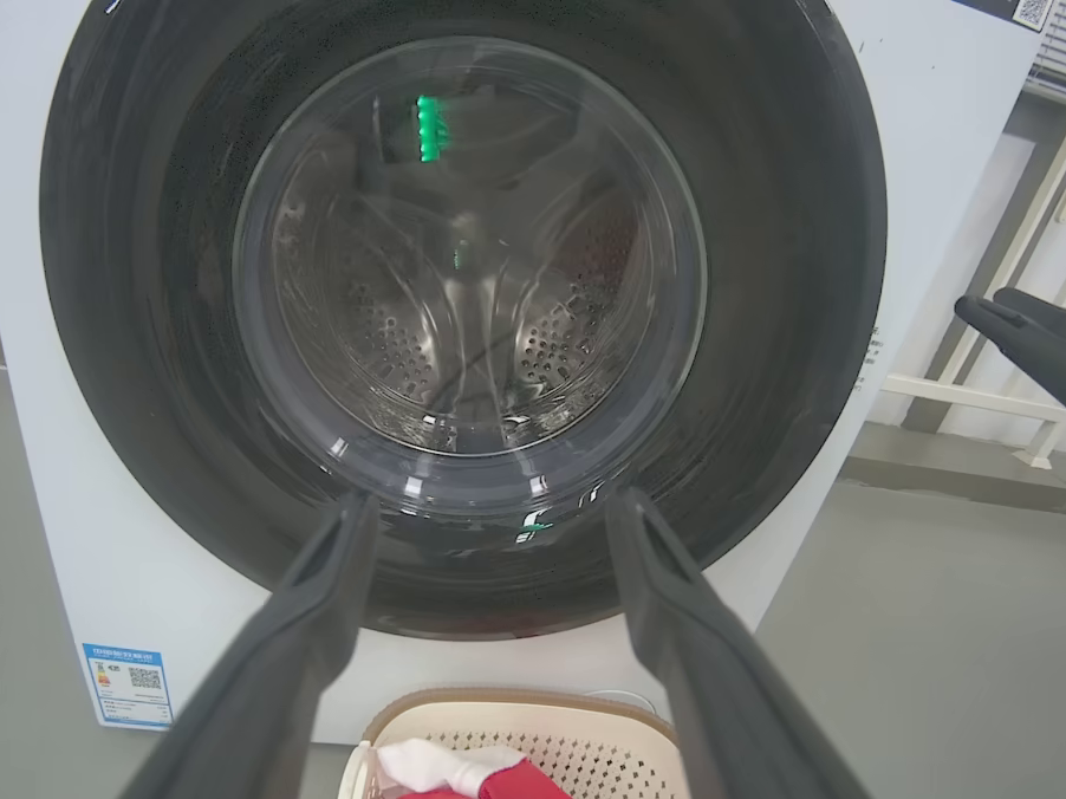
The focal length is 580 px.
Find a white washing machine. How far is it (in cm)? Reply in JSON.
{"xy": [476, 258], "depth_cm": 39.2}
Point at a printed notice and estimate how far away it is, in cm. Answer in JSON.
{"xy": [125, 669], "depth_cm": 49.3}
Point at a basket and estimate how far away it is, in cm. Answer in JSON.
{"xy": [592, 740], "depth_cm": 51.0}
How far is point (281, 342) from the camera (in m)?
0.393
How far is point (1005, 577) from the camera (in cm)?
104.1
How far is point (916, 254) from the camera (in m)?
0.363
